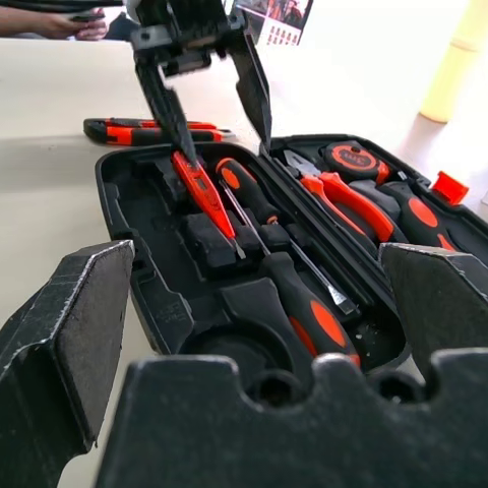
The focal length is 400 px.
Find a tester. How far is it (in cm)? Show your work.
Pixel: (199, 188)
Edge pixels: (194, 201), (215, 188)
Apparent size = √((215 − 194)² + (201 − 188)²) = 25 px
Actual size ≈ 1.9 cm
Depth = focal length × actual size ÷ apparent size = 400 × 1.9 ÷ 25 = 30.4 cm
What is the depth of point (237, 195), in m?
0.32
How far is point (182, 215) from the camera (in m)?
0.31
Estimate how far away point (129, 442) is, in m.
0.04
